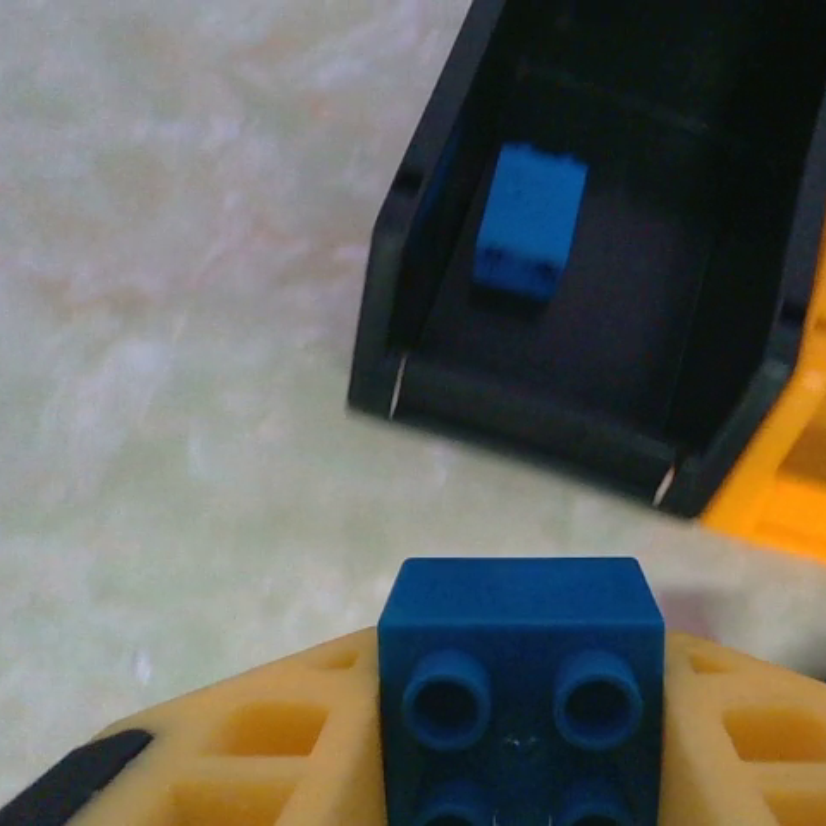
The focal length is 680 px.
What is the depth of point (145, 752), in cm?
6.0
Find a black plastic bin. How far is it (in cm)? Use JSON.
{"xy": [704, 110], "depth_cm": 27.8}
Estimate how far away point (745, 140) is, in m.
0.271
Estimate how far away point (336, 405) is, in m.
0.246
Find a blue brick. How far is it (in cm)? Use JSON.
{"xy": [523, 663], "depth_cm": 7.6}
